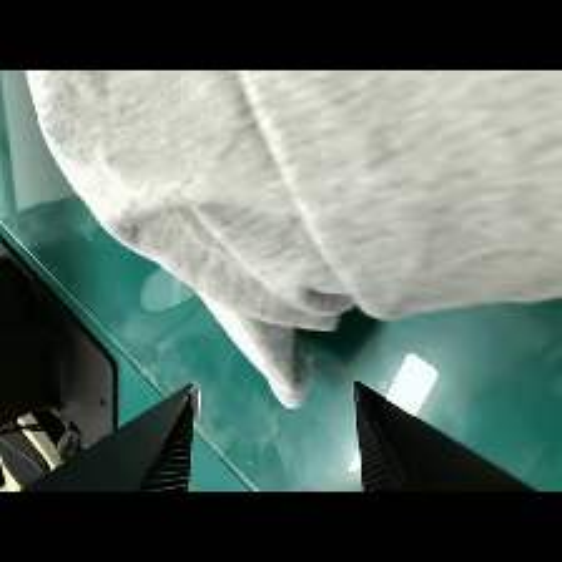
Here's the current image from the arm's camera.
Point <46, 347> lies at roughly 48.4 centimeters from the camera.
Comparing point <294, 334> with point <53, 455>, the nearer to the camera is point <294, 334>.
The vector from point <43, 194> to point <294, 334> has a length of 23.6 centimeters.
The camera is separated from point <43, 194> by 38.8 centimeters.
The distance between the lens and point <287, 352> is 23.1 centimeters.
